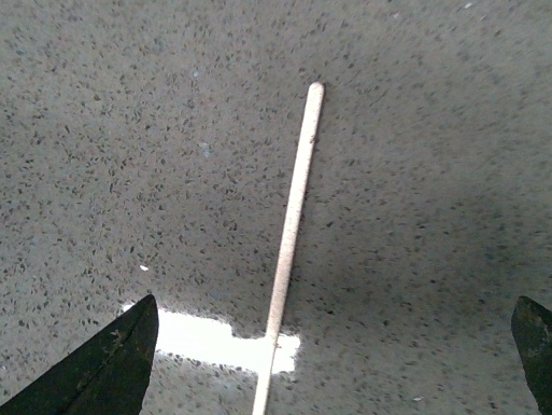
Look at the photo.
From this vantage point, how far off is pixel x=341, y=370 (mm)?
About 199 mm.
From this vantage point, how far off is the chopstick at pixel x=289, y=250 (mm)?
About 202 mm.
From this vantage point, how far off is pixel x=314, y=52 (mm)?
About 212 mm.
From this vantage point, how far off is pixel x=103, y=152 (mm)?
About 218 mm.
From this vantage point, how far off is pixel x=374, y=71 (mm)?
About 209 mm.
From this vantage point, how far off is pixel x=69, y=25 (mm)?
About 225 mm.
